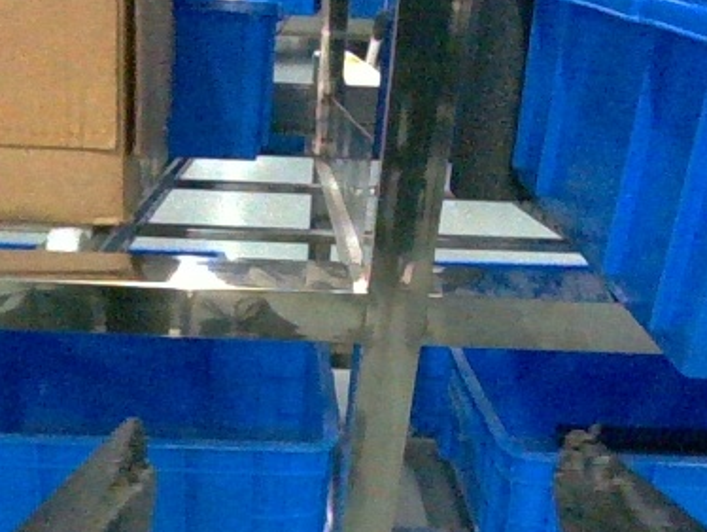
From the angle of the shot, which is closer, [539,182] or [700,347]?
[700,347]

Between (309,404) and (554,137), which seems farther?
(309,404)

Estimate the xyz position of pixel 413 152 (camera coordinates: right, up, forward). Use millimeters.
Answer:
(33, 65, 439)

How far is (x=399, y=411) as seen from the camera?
1.741ft

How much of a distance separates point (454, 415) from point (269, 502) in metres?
0.310

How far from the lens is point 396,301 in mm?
486

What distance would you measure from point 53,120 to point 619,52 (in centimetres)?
35.8

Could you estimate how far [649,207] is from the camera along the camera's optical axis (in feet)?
1.437

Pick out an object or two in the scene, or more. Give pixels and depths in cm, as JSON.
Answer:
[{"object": "blue crate", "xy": [704, 165], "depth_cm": 37.9}]

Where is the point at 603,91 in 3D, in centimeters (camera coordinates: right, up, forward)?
(15.8, 11.1, 50.0)

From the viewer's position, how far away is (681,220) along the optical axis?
0.392 meters

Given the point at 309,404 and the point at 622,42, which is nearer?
the point at 622,42

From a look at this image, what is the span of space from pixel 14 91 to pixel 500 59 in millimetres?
388

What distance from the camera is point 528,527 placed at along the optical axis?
755 mm

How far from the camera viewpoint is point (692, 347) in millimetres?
399

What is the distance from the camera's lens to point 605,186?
1.635 ft

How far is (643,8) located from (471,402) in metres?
0.520

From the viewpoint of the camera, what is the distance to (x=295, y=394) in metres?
1.018
